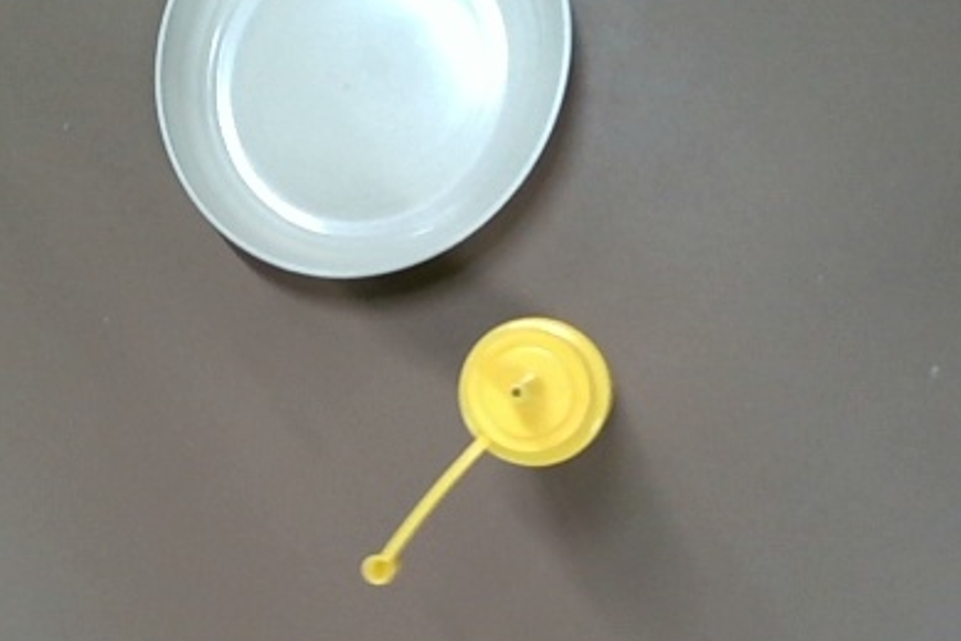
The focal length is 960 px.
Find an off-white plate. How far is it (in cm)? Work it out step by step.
Pixel: (365, 57)
Edge pixels: (156, 62), (567, 62)
Size in pixels = 567 - 156 = 411 px
Real size ≈ 19.8 cm
Depth = focal length · real size / size in pixels = 960 · 19.8 / 411 = 46.2 cm
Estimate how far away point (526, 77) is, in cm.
42.3
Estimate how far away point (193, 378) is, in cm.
49.8
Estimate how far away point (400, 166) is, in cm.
45.0
